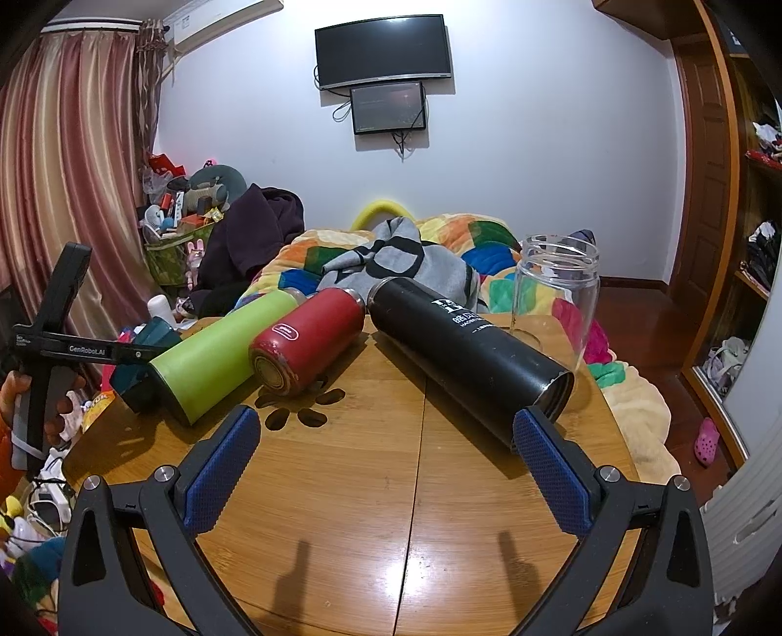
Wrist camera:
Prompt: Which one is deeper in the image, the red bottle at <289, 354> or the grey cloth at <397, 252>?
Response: grey cloth

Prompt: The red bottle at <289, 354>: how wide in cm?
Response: 5.9

